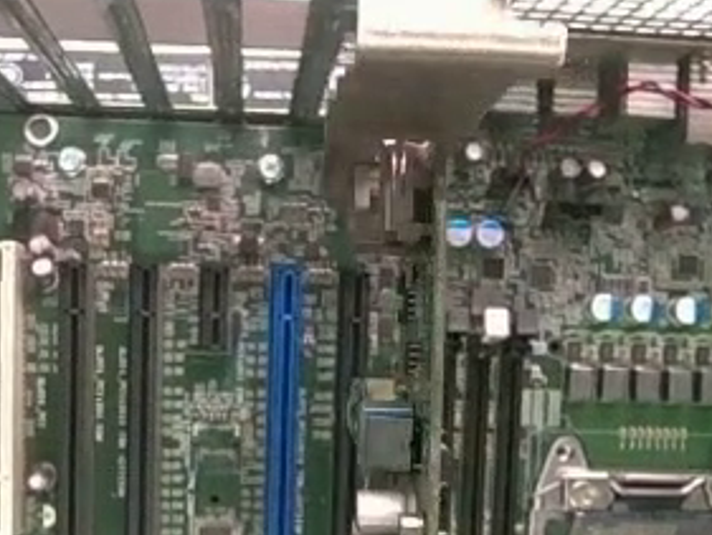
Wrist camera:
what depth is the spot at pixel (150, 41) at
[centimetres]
23 centimetres
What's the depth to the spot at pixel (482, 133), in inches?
12 inches
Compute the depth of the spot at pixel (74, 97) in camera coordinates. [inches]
11 inches
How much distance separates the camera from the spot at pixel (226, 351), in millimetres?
295 millimetres
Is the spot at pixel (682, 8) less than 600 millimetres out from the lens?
yes
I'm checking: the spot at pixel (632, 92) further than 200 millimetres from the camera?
yes
